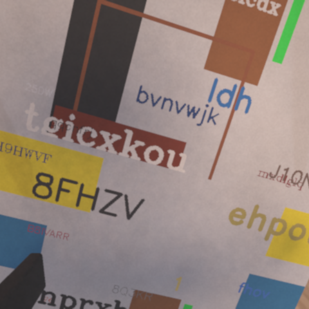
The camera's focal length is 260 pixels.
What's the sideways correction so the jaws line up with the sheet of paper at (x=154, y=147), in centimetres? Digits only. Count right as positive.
-1.3

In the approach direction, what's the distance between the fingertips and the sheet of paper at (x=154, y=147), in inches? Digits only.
0.8

